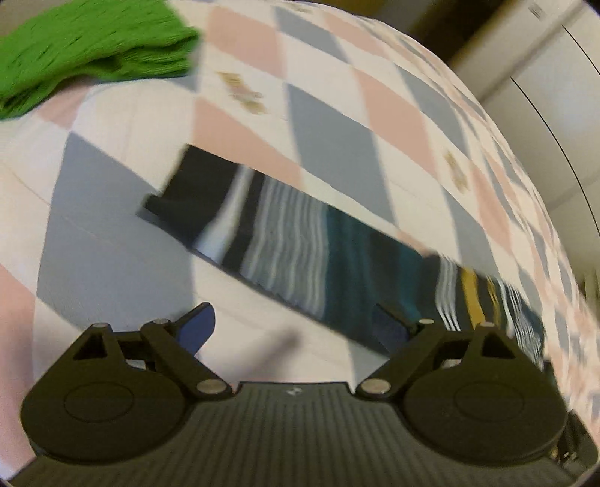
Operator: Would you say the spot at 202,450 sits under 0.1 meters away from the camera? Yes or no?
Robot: Yes.
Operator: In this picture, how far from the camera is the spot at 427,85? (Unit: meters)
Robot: Somewhere near 0.473 meters.
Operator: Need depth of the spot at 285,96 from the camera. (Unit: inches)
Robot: It's about 13.0 inches away.
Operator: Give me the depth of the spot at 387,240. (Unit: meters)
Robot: Somewhere near 0.305 meters.
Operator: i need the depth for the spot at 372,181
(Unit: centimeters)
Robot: Estimated at 33.5 centimeters.
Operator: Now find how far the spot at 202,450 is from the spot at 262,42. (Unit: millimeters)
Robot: About 467 millimeters apart.
